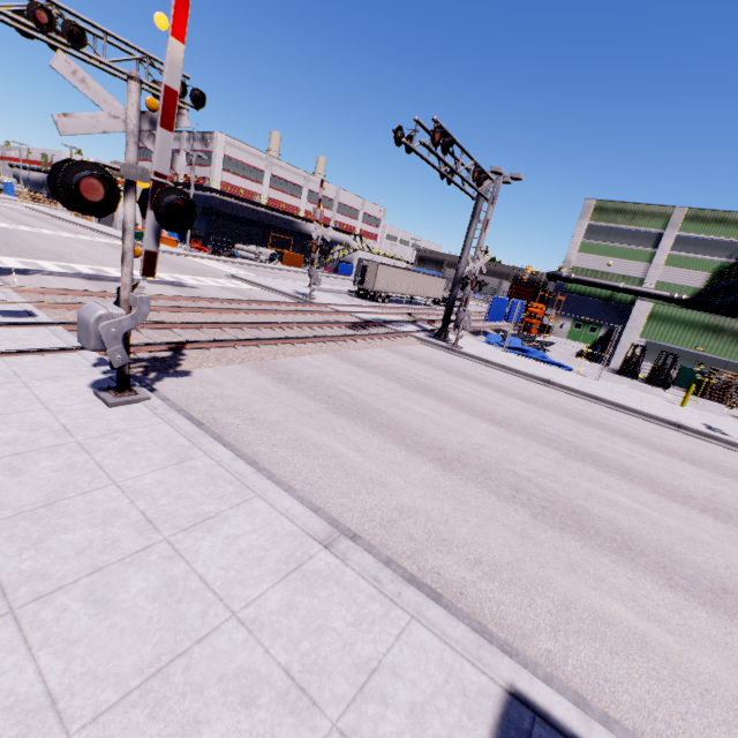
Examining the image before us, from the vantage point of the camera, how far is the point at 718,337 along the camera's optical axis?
936 inches

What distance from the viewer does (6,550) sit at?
3547 mm

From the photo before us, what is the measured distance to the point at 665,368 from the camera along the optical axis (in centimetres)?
2273

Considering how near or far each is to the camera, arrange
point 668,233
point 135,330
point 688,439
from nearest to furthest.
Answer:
point 135,330, point 688,439, point 668,233

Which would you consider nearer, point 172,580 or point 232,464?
point 172,580

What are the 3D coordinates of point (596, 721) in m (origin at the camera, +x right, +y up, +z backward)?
(2.12, -3.28, -3.44)

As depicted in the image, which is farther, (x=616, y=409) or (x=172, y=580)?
(x=616, y=409)

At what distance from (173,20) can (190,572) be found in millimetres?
7643

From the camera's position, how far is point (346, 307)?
26.0m

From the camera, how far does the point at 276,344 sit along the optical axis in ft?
42.9

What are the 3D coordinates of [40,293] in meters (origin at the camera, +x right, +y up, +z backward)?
(-11.27, 2.60, -12.68)

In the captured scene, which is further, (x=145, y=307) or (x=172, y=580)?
(x=145, y=307)

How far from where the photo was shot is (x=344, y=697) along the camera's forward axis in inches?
118

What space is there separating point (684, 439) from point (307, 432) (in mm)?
14183

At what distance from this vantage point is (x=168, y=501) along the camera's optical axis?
15.2 feet

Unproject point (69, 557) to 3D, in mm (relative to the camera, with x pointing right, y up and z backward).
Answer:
(-2936, -1850, -3621)

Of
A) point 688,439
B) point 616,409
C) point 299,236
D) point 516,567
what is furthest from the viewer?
point 299,236

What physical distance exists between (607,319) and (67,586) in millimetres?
47584

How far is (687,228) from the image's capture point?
3594 centimetres

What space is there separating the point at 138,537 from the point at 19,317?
9.29 meters

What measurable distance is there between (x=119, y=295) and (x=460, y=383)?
11.2 meters

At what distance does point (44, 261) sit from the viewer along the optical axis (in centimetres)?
1912

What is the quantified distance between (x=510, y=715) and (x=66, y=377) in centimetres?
854
